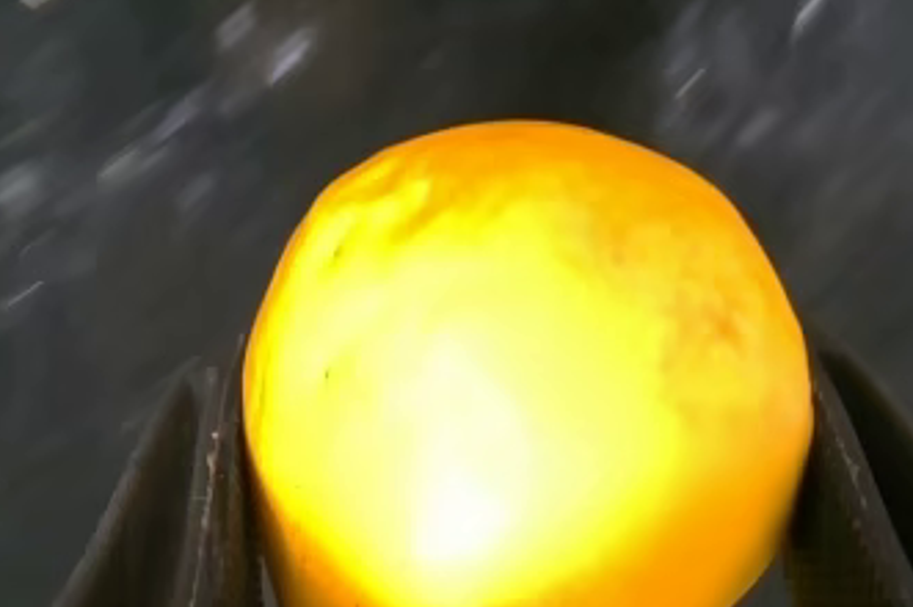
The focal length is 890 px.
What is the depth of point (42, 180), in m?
0.150
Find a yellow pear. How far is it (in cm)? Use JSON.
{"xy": [525, 379], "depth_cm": 8.5}
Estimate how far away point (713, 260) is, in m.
0.093
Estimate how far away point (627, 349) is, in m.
0.085
